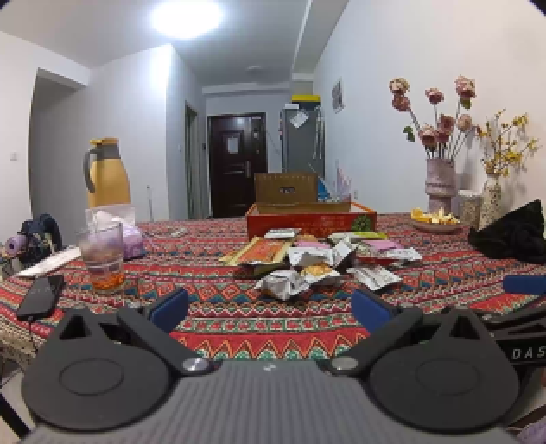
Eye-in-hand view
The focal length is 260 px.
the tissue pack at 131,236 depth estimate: 20.1 in
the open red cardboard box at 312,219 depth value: 24.2 in
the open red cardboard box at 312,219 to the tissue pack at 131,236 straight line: 16.8 in
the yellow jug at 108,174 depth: 23.6 in
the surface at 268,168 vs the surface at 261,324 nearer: the surface at 261,324
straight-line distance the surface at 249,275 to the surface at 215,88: 197.3 in
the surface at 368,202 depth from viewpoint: 76.5 in
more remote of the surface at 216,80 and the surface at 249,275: the surface at 216,80
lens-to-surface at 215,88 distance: 174.6 in
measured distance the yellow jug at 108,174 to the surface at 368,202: 72.1 in
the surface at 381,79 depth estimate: 56.2 in
